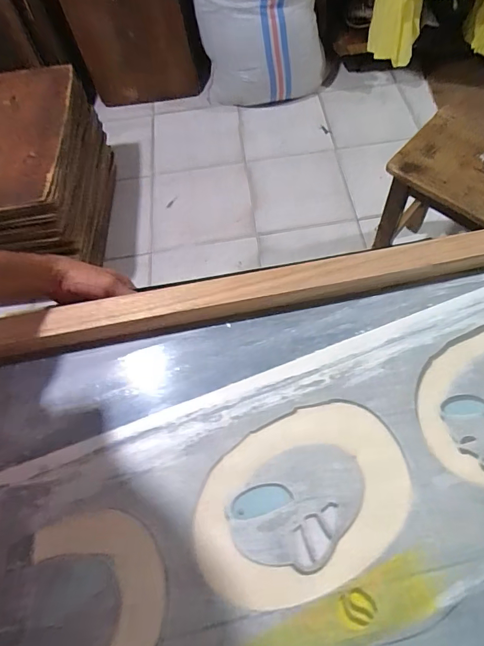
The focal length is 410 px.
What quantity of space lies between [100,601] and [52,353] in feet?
0.93

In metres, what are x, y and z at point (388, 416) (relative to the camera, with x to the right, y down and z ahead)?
(0.180, 0.108, 0.489)

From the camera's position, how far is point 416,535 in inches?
17.45

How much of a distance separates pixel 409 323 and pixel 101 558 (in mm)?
439

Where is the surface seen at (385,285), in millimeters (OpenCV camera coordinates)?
(203, -55, 542)

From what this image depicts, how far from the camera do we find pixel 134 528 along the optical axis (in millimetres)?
495

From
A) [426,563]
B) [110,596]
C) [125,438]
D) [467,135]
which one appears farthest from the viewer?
[467,135]

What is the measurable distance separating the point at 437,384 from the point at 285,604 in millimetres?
281

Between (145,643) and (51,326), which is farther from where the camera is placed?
(51,326)

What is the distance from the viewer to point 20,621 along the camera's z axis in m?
0.48

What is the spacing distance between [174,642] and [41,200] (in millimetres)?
1043

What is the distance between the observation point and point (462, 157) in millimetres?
885

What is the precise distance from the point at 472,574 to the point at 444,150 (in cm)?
87.8

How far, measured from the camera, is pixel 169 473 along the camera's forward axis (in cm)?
50.9

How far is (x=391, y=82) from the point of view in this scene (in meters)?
1.80

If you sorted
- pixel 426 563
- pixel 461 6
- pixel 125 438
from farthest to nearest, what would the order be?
pixel 461 6
pixel 125 438
pixel 426 563

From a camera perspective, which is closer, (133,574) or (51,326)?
(133,574)

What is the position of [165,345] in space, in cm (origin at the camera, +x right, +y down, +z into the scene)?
(-9.5, 2.2, 57.1)

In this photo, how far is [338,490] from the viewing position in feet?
1.55

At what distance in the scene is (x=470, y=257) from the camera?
50.6 cm

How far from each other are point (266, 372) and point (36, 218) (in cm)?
94.4

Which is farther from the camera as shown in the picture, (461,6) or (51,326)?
(461,6)

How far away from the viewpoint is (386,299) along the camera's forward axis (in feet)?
1.78
